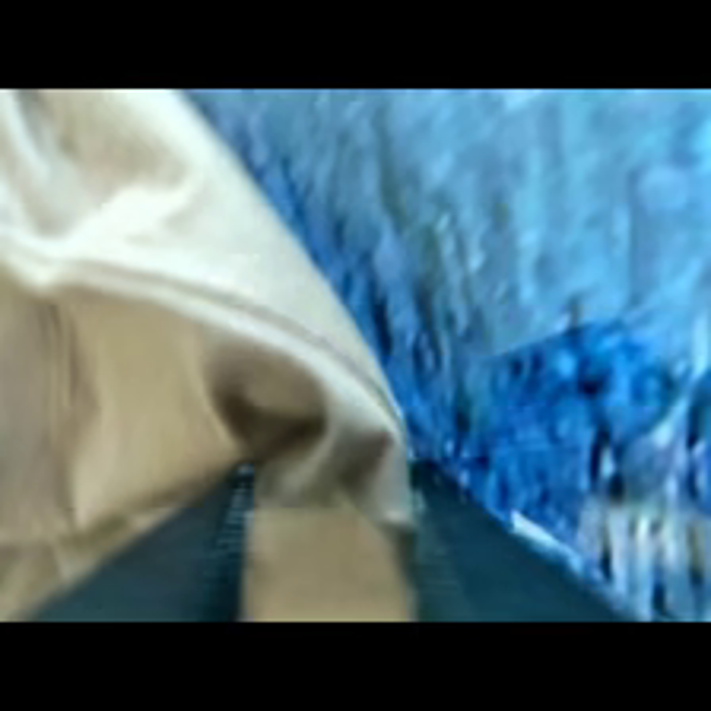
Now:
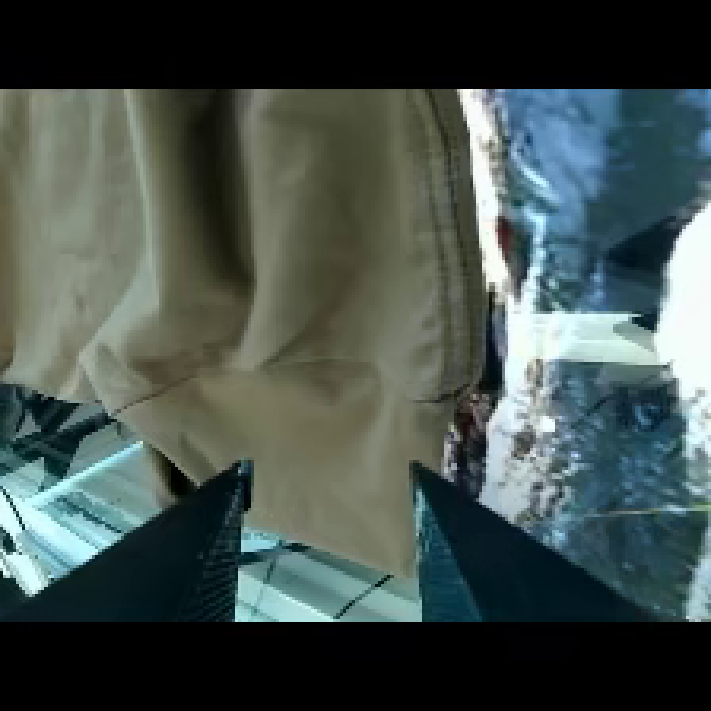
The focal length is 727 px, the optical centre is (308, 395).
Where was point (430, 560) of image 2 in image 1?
on the gripper
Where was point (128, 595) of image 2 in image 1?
on the gripper
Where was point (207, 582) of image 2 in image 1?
on the gripper
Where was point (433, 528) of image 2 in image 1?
on the gripper
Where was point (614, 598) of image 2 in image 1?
on the gripper
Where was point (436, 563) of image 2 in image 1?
on the gripper
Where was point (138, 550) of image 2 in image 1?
on the gripper
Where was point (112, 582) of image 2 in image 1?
on the gripper
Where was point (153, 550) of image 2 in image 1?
on the gripper
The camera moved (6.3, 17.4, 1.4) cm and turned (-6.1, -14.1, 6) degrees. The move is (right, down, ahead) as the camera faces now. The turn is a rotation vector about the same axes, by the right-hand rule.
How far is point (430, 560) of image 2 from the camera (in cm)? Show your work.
In image 1: it moves with the camera, so can't triangulate
Estimated depth ≈ 14.5 cm
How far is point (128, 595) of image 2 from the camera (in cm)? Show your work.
In image 1: it moves with the camera, so can't triangulate
Estimated depth ≈ 10.4 cm
